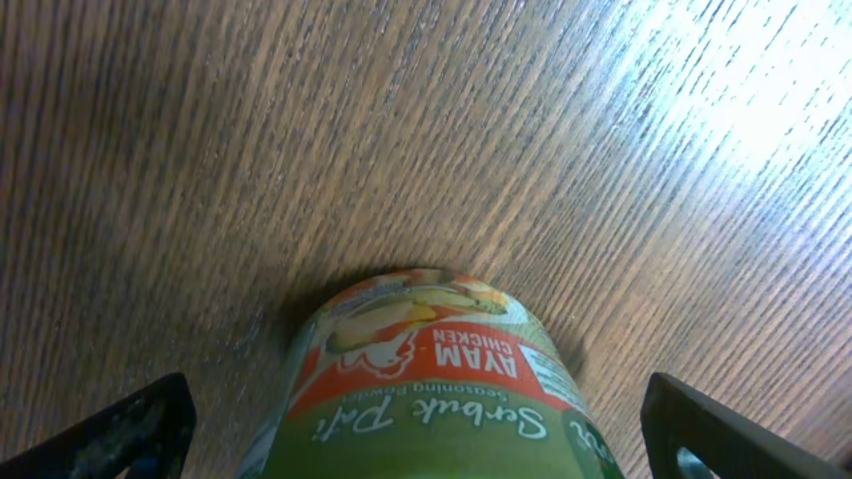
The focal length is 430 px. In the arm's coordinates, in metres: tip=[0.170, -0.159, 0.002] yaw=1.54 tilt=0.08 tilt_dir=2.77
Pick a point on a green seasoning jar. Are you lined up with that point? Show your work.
Green seasoning jar: pixel (433, 394)
Where the gripper would land: (420, 357)
Gap right in the picture ≈ 0.001 m
Gap up in the picture ≈ 0.026 m, ignoring height (the point only appears below the landing spot because of the viewpoint)
Picture right, in the arm's axes = (cos(yaw), sin(yaw)) = (cos(1.54), sin(1.54)) = (0.031, 1.000)
Picture up, in the arm's axes = (-sin(yaw), cos(yaw)) = (-1.000, 0.031)
Move = gap right × picture right + gap up × picture up = 0.001 × (0.031, 1.000) + 0.026 × (-1.000, 0.031) = (-0.026, 0.002) m
Target = tip + move = (0.170, -0.159) + (-0.026, 0.002) = (0.144, -0.157) m
Distance to move = √((-0.026)² + 0.002²) = 0.026 m
Lined up (within 0.02 m)? 0.026 ≥ 0.02, so no
